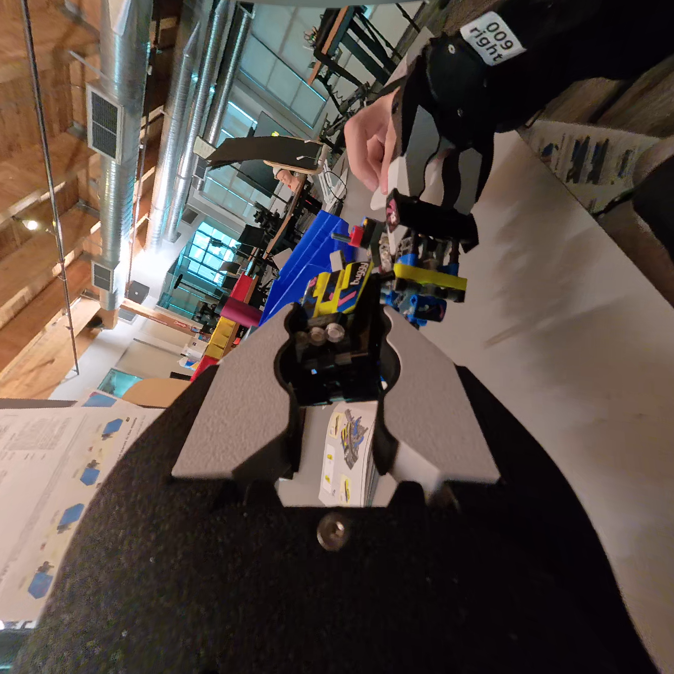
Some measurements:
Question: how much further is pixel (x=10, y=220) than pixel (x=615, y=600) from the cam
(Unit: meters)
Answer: Around 3.409 meters deeper.

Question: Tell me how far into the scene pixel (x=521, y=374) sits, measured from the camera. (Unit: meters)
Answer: It's about 0.219 meters away.

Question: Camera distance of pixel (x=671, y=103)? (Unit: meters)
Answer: It's roughly 0.930 meters from the lens.

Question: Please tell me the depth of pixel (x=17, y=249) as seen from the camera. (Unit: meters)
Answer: Its depth is about 3.819 meters.

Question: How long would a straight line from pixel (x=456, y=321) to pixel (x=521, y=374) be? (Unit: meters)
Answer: approx 0.093 meters

